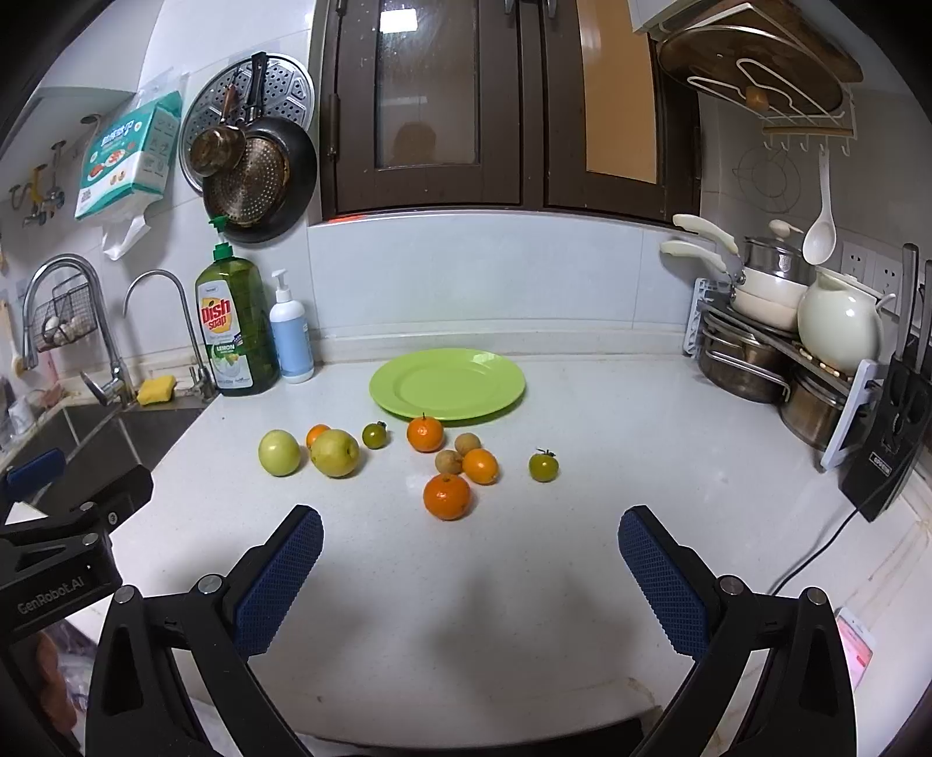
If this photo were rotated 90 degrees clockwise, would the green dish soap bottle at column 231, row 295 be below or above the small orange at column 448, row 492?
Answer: Above
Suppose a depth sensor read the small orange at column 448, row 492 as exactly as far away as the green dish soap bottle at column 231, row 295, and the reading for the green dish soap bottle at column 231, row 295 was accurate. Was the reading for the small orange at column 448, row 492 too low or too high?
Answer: Too high
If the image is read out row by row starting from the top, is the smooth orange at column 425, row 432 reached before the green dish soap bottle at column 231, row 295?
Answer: No
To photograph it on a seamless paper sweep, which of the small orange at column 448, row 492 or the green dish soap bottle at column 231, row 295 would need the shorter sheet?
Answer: The small orange
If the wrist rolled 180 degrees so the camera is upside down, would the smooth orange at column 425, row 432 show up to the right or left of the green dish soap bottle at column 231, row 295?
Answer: Left
